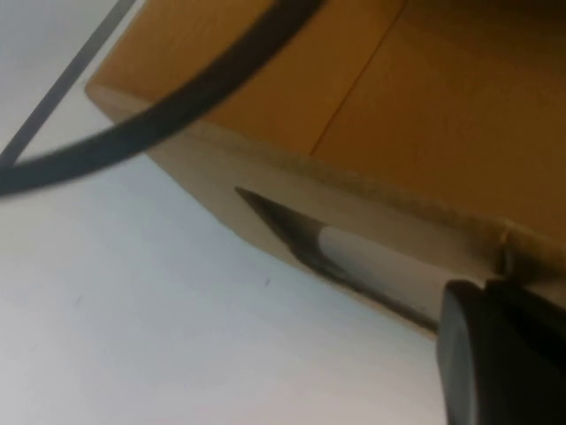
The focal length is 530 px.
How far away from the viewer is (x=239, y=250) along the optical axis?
46.0 cm

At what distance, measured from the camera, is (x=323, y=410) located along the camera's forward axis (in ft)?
1.208

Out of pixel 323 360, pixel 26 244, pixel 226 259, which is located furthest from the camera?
pixel 26 244

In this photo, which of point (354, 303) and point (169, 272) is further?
point (169, 272)

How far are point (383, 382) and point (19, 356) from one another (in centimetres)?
31.3

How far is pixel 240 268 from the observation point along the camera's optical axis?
1.477 ft

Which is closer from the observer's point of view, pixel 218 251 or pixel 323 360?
pixel 323 360

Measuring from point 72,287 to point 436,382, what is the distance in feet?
1.074

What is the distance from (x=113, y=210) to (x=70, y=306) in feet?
0.340

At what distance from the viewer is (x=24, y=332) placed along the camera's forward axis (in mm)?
482

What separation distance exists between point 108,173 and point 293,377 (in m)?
0.305

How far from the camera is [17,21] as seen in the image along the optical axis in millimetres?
793

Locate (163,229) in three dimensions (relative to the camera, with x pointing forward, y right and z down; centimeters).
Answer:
(49.9, -10.5, 0.5)

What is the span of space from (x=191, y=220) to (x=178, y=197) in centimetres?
3.4

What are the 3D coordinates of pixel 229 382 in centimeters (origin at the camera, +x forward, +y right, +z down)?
(39.9, -3.4, 11.8)

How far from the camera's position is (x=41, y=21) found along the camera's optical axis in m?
0.771

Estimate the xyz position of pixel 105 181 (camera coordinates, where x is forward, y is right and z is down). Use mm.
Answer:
(557, -176, -45)

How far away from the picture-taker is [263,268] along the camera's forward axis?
1.454 feet

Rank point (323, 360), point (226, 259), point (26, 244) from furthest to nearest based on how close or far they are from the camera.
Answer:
point (26, 244)
point (226, 259)
point (323, 360)

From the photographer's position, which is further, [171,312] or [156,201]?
[156,201]

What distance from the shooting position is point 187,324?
0.436 metres

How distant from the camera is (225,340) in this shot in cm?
41.8
